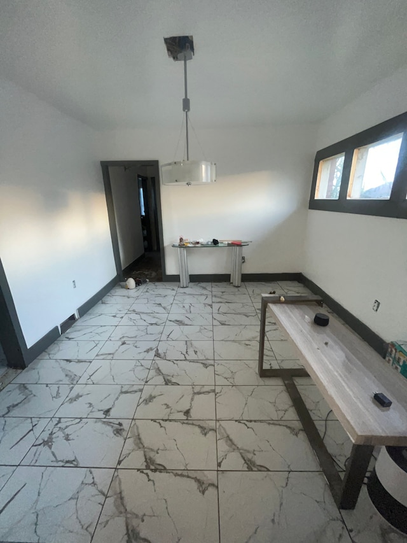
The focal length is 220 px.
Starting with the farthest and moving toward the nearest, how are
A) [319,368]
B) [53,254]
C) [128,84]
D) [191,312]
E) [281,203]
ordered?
[281,203], [191,312], [53,254], [128,84], [319,368]

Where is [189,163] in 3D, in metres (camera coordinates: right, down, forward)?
(-0.11, -0.81, 1.69)

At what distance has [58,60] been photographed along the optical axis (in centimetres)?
175

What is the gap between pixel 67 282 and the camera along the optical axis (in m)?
2.83

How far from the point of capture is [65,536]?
3.57 ft

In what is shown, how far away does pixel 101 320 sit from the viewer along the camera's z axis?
3.03 m

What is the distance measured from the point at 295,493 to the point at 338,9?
110 inches

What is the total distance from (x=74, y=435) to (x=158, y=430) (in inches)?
22.7

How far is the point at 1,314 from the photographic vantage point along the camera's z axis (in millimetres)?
2002

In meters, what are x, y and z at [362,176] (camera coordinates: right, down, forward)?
(1.90, -1.13, 2.66)

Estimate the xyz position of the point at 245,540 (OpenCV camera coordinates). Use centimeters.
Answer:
(20, 129, 107)

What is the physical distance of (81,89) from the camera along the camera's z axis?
2.23m

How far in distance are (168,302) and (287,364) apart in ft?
6.40

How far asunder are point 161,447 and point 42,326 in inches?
71.8

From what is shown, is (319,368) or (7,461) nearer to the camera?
(319,368)

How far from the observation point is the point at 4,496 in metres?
1.24

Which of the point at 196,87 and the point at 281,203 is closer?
the point at 196,87

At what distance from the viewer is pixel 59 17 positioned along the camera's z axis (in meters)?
1.33

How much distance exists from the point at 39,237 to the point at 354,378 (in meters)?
2.95

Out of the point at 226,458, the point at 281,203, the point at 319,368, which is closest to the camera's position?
the point at 319,368

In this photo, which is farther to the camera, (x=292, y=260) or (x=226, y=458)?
(x=292, y=260)

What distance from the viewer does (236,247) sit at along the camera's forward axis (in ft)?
12.8

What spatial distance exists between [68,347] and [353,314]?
3347 millimetres
